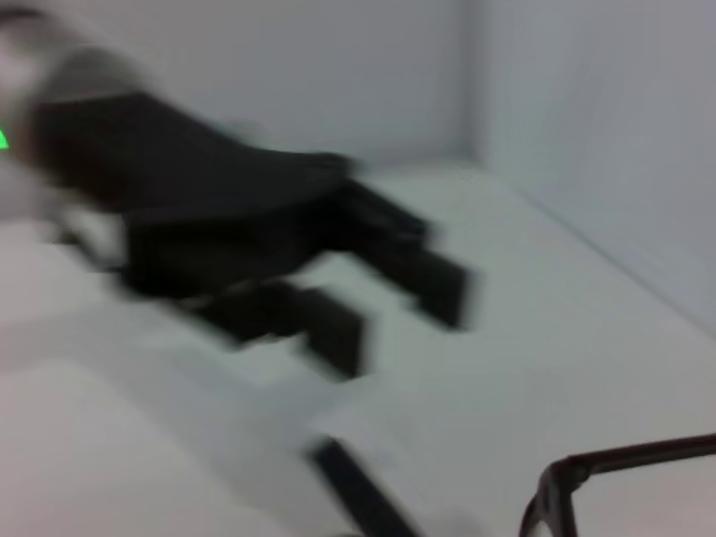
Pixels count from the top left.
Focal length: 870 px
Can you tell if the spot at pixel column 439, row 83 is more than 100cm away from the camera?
no
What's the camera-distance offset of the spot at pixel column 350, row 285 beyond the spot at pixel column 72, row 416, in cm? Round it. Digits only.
12
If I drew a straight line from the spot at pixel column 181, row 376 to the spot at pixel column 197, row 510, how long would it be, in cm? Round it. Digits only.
10
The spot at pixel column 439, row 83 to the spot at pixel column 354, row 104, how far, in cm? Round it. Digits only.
8
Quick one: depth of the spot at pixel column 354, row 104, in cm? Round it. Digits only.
75
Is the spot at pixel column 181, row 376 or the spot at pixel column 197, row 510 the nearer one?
spot at pixel column 197, row 510
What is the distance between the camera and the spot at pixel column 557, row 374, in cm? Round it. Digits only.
50
